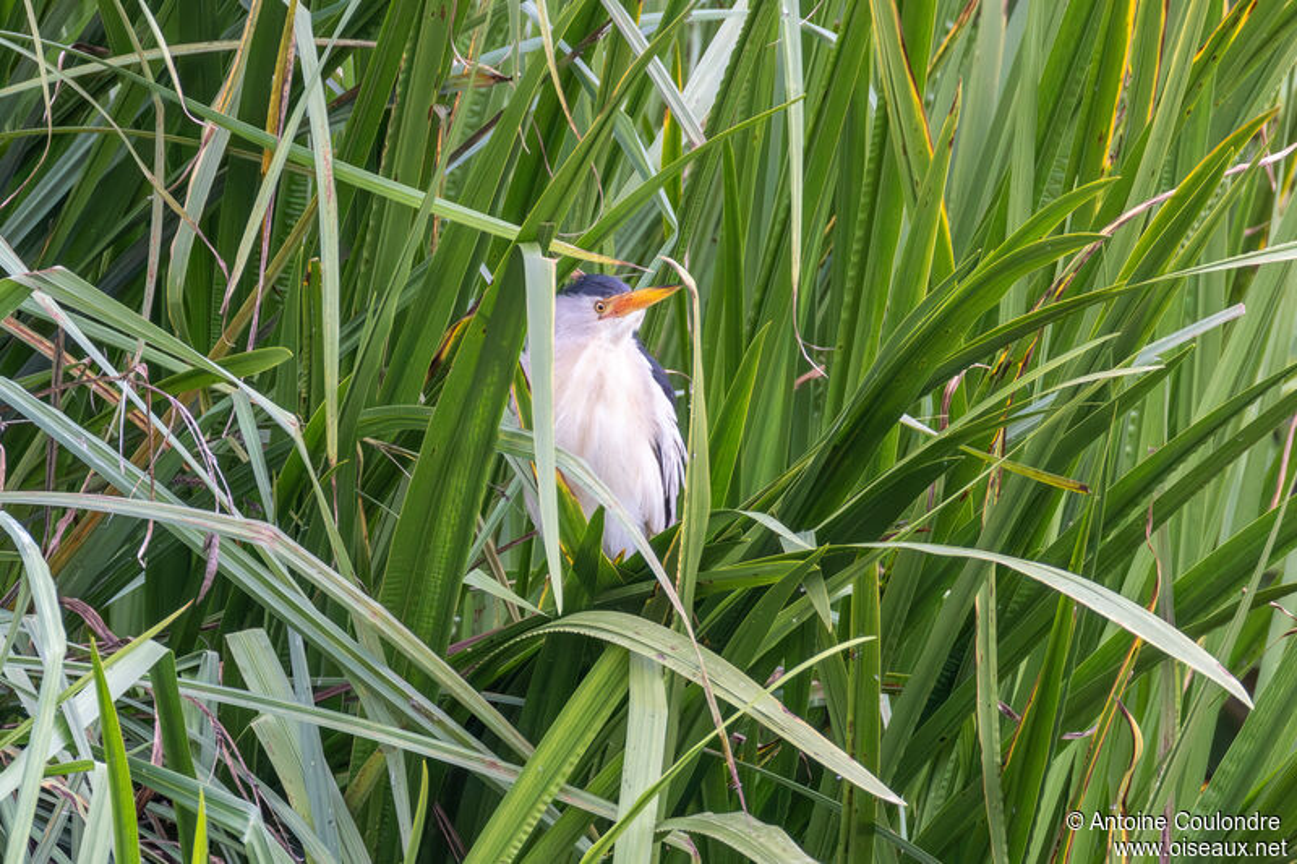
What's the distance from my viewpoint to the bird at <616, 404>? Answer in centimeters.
Looks like 117.4 centimeters.
